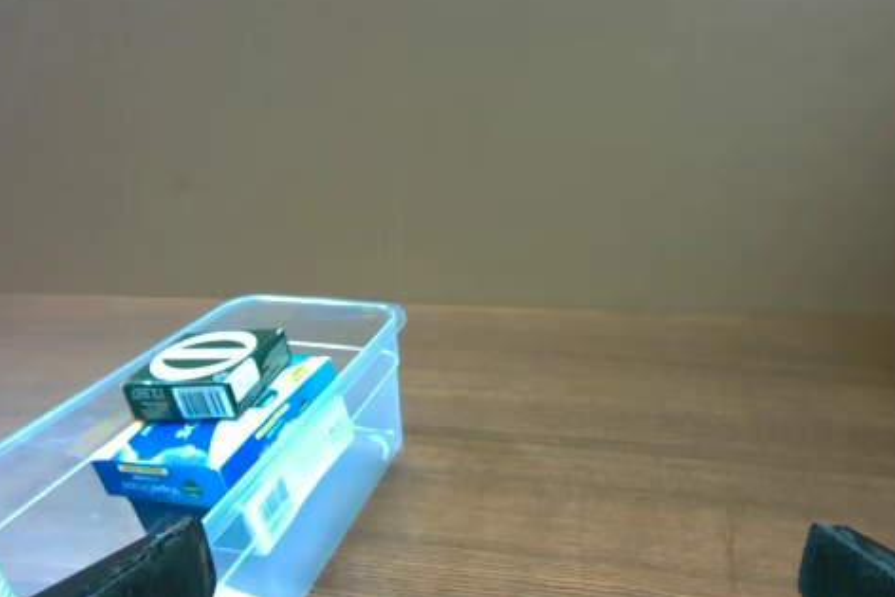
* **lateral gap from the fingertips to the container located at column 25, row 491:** 23.3 centimeters left
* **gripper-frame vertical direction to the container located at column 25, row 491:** down
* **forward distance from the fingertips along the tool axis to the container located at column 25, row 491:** 15.3 centimeters
